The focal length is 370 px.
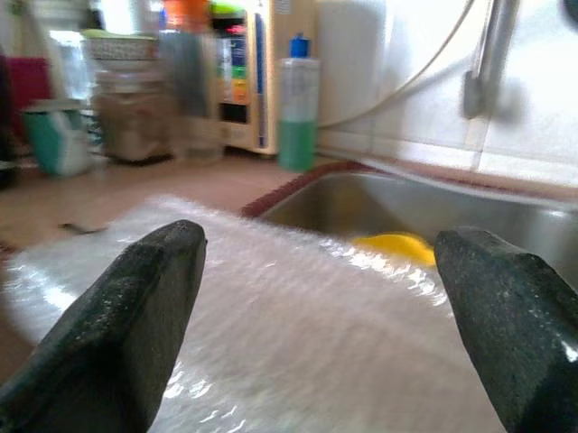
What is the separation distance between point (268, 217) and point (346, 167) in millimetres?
218

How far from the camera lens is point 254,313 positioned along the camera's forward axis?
247mm

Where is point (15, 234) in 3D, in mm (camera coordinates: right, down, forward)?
(-291, 25, 384)

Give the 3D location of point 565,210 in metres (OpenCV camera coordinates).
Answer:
(0.372, -0.001, 0.486)

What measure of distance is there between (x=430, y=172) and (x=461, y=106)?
0.120 m

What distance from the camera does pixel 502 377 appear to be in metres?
0.071

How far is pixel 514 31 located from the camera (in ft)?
1.748

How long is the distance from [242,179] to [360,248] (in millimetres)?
284

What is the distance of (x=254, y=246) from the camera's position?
329mm

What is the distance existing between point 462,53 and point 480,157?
17.0cm

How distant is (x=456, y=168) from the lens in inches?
24.89

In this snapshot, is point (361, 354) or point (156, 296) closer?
point (156, 296)

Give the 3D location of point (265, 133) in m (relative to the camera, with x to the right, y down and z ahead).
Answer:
(-0.039, -0.130, 0.602)

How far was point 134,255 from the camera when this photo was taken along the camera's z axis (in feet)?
0.236

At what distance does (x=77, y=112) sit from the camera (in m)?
0.530

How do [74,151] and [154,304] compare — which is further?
[74,151]

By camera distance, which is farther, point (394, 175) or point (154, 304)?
point (394, 175)

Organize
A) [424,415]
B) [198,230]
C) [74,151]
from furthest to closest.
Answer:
[74,151]
[424,415]
[198,230]

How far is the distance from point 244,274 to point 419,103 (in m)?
0.493

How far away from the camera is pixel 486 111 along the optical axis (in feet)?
1.916

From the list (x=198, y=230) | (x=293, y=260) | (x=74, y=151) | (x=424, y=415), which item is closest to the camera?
(x=198, y=230)

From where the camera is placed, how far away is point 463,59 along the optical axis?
22.63 inches

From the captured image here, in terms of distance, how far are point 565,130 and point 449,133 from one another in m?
0.162
